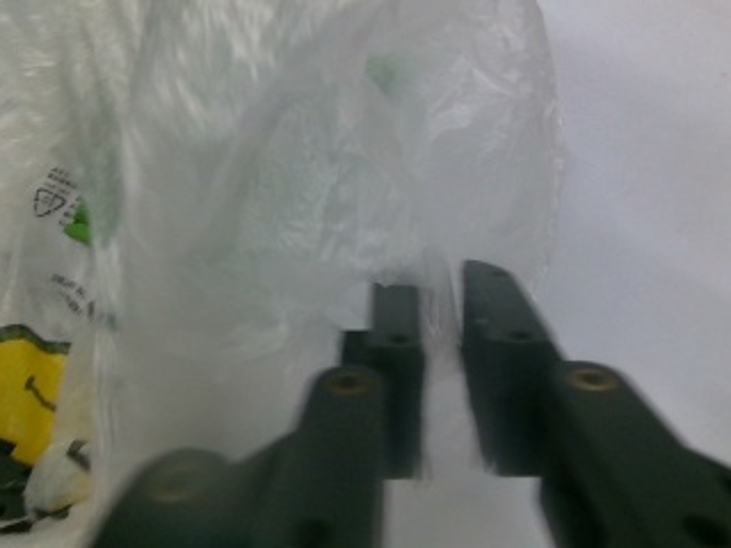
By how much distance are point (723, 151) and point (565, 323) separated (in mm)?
101

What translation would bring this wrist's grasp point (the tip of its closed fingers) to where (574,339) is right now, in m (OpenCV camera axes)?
(0.065, 0.016, 0.074)

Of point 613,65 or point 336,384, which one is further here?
point 613,65

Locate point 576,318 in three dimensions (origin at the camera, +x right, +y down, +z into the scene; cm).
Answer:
(8.2, 1.7, 18.8)

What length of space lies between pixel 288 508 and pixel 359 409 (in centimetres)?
1.8

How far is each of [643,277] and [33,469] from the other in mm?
228

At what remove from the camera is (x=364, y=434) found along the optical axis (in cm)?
6.0

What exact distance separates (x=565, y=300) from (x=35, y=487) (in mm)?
197

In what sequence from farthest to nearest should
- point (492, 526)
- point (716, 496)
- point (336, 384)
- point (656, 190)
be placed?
point (656, 190), point (492, 526), point (336, 384), point (716, 496)

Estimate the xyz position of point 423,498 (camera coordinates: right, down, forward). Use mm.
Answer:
(21, 80, 175)

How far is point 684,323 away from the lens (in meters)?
0.18

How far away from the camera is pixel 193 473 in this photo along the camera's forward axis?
0.06 metres

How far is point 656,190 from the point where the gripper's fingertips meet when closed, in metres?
0.14

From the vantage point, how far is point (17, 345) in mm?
193

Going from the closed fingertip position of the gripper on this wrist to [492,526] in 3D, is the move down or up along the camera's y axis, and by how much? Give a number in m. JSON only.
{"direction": "down", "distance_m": 0.078}

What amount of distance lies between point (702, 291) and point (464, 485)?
0.376ft

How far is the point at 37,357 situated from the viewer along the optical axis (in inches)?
7.64

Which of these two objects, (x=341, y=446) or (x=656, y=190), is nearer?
(x=341, y=446)

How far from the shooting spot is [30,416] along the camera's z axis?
0.18m

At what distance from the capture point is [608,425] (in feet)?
0.20

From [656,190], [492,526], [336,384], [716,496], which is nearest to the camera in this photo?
[716,496]

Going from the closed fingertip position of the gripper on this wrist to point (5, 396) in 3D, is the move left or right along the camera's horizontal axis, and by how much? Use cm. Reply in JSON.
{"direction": "left", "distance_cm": 14.3}

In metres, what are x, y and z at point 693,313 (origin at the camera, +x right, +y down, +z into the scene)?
(0.122, 0.015, 0.177)

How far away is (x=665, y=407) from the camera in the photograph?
168 millimetres

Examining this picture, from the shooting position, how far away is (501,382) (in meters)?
0.08

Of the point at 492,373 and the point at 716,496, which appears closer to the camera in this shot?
the point at 716,496

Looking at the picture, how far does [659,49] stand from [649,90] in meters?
0.03
